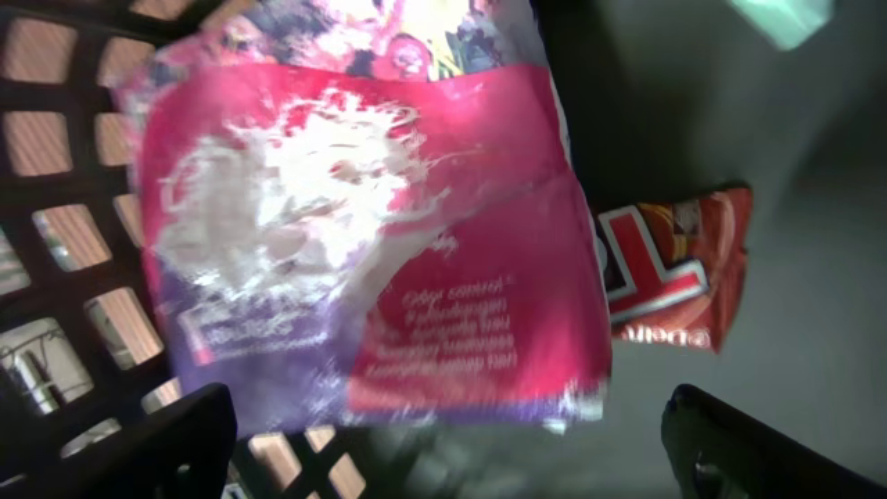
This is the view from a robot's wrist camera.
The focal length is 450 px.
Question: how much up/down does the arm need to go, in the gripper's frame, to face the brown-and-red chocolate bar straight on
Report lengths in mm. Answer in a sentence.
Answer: Looking through the wrist camera, the vertical separation between the gripper's forward line and the brown-and-red chocolate bar is 14 mm up.

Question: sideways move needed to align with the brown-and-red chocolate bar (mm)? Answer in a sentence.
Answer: I need to move sideways to line up with the brown-and-red chocolate bar, and the move is 69 mm right.

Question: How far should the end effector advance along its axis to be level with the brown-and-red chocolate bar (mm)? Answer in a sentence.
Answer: The gripper's remaining advance to be level with the brown-and-red chocolate bar is 53 mm.

